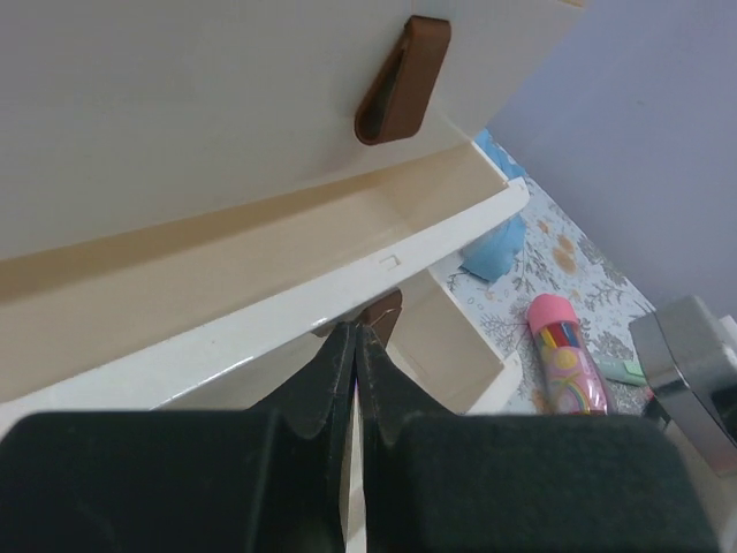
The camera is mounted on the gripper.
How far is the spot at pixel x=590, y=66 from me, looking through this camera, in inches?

23.4in

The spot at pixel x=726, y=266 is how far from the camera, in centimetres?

57.6cm

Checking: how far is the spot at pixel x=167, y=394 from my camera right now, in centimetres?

9.5cm

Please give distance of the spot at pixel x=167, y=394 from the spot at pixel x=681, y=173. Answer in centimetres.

67.9cm

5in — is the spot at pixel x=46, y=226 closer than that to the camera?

Yes

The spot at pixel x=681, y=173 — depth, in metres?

0.573m

